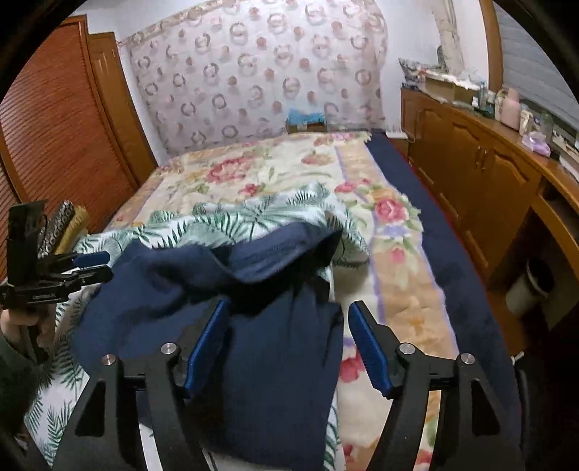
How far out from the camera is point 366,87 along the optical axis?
150.2 cm

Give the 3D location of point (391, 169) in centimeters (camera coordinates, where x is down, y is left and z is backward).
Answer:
(-35.9, -46.9, -93.2)

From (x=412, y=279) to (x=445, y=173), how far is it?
1.126m

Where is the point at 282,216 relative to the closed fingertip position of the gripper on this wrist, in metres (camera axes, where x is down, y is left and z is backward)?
(-0.088, 0.013, -0.249)

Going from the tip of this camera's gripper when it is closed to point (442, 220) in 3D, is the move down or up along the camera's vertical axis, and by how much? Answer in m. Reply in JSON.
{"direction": "up", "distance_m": 0.130}

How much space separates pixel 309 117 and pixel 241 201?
4.042 feet

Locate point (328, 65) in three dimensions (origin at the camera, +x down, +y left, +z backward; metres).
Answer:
(-1.502, -0.325, -1.412)

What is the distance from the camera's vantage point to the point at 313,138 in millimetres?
1255

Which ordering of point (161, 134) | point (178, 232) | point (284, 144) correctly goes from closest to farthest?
point (178, 232), point (284, 144), point (161, 134)

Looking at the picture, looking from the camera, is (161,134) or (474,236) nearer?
(474,236)

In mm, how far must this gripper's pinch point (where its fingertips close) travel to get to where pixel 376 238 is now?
585

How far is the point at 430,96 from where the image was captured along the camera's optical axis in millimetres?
1109

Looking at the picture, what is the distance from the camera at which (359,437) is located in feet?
0.939

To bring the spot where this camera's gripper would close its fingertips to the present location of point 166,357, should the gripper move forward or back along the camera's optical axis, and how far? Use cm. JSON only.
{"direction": "back", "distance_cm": 6.1}

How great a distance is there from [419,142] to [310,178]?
3.933 feet

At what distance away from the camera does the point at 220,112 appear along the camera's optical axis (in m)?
1.761

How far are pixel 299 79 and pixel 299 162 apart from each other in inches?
43.50

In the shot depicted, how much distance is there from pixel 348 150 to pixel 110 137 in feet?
4.572

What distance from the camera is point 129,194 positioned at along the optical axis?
1.127 m

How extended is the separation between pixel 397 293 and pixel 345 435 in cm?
35.4

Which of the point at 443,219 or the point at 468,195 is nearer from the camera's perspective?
the point at 443,219

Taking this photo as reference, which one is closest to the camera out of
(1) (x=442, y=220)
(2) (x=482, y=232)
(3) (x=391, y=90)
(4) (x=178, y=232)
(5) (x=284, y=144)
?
(4) (x=178, y=232)

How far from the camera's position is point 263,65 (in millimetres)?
1446

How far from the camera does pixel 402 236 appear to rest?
638 mm

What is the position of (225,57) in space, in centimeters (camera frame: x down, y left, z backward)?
(-161.3, 54.5, -136.1)

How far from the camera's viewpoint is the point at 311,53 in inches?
53.08
